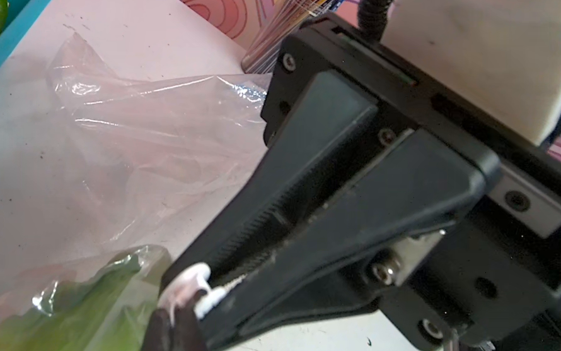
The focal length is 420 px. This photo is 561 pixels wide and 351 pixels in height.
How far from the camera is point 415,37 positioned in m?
0.146

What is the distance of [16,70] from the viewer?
1.285 feet

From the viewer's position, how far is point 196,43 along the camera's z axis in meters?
0.668

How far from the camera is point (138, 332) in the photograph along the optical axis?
0.540 feet

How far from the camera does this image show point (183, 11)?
2.383 ft

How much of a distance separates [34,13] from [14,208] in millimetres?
150

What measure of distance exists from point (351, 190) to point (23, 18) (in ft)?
0.960

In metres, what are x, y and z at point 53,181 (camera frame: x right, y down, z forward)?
(-0.196, 0.008, 0.340)

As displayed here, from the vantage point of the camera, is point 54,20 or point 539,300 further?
point 54,20

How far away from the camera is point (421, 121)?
134mm

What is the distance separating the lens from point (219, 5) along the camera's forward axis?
804mm

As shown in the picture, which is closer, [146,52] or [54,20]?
[54,20]

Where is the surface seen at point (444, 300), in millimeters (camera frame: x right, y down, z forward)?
(49, 35, 163)

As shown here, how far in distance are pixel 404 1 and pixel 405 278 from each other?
0.262 feet

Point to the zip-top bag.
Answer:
[84, 271]

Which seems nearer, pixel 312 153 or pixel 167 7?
pixel 312 153

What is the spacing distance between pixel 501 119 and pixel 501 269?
0.040 m

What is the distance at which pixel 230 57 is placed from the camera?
0.704 metres
